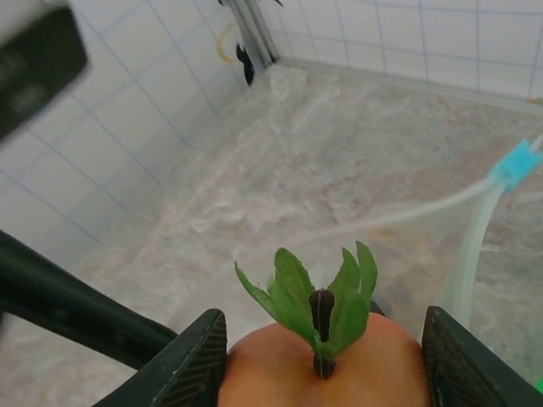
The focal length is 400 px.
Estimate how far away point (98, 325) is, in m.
0.10
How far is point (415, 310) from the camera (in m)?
0.36
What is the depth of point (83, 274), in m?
0.55
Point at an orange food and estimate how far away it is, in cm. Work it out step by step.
Pixel: (377, 386)
Endpoints: (226, 370), (424, 370)
Span in the image = 424 - 226 = 198 px
Physical span ~ 4.7 cm
Distance from the camera = focal length * physical span / span in the image = 400 * 4.7 / 198 = 9.5 cm
